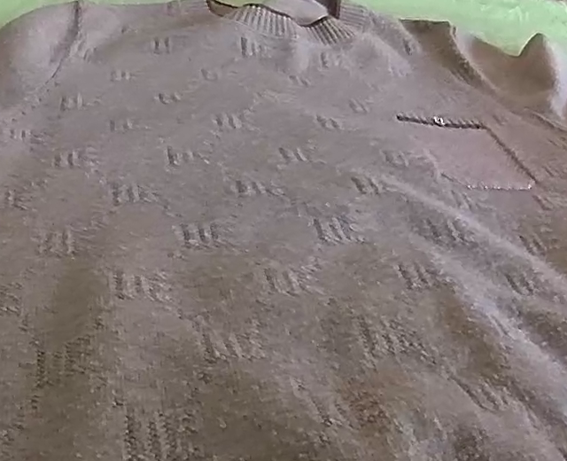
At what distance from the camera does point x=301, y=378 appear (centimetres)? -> 19.3 cm
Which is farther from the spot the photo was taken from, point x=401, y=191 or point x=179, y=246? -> Point x=401, y=191
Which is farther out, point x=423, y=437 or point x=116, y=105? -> Point x=116, y=105
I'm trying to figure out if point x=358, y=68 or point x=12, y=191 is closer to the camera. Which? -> Point x=12, y=191
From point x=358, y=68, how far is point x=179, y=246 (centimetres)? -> 26.3 cm
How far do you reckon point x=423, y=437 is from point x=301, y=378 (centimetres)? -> 4.9 cm
